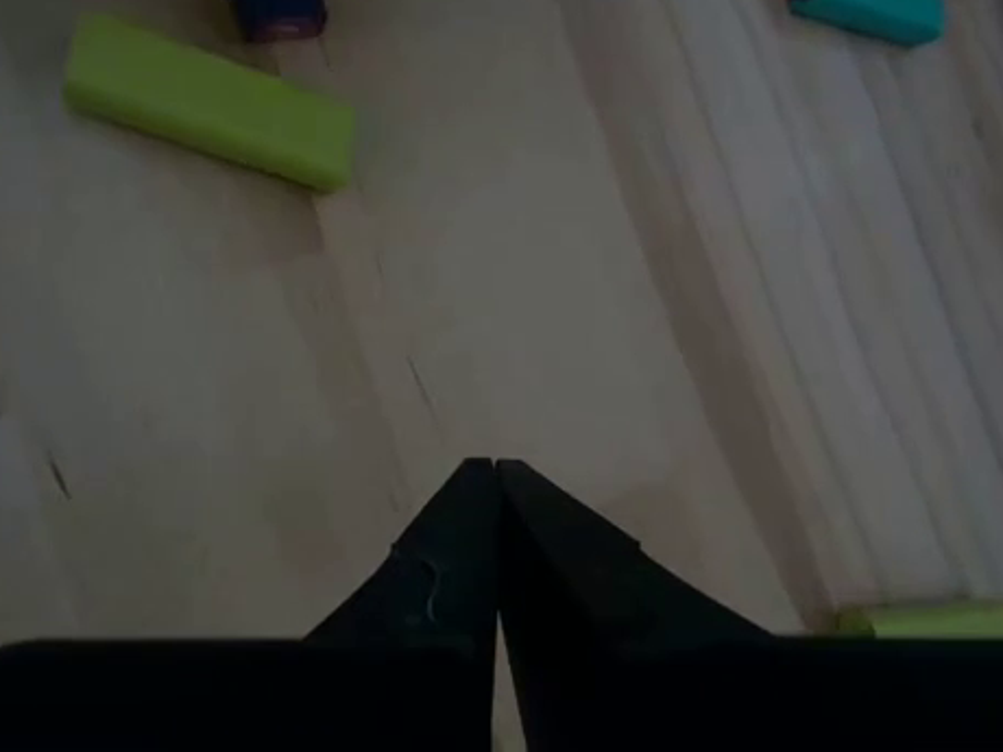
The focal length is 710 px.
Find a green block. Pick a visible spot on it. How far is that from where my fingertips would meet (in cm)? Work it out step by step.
Where the fingertips would meet: pixel (495, 485), depth: about 10.9 cm
Green block: pixel (147, 83), depth: about 18.5 cm
Forward = object depth - fingertip depth = 18.5 - 10.9 = 7.6 cm
Right of the fingertips: about -8.4 cm
Down from the fingertips: about -9.3 cm
Straight-line distance = sqrt(forward^2 + right^2 + down^2) = sqrt(7.6^2 + (-8.4)^2 + (-9.3)^2) = 14.7 cm
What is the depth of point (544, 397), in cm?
22.8
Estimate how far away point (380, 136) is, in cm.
22.1
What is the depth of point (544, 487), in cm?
9.1
